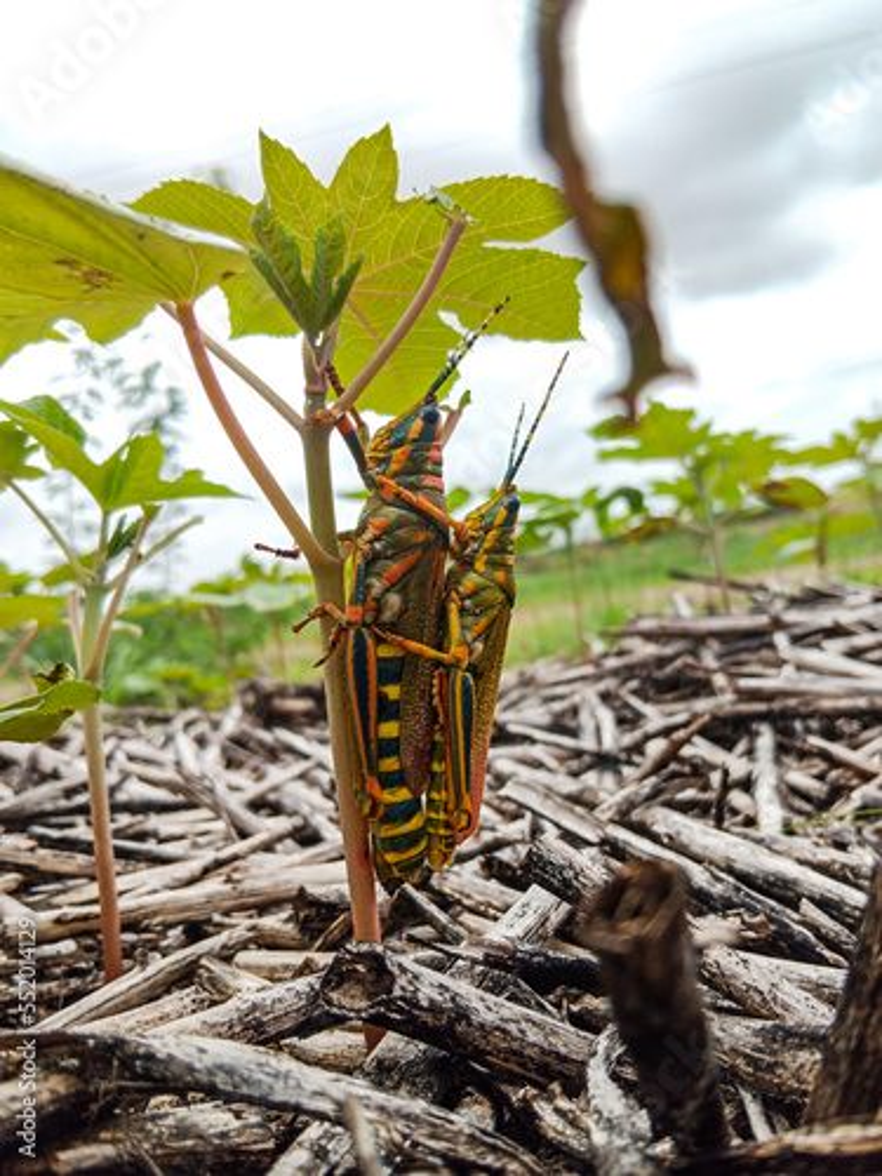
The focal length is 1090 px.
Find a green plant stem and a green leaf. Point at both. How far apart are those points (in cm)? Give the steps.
Green plant stem: at (335, 695), depth ≈ 10.7 cm
Green leaf: at (401, 259), depth ≈ 11.7 cm
Gap in the image plane ≈ 4.6 cm
Depth gap = 11.7 − 10.7 = 1.0 cm
Distance = √(gap in the image plane² + depth gap²) = √(4.6² + 1.0²) = 4.7 cm
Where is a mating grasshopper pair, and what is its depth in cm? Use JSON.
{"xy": [422, 638], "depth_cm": 11.4}
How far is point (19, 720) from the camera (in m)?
0.100
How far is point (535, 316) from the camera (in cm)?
12.2
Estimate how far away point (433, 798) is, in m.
0.114
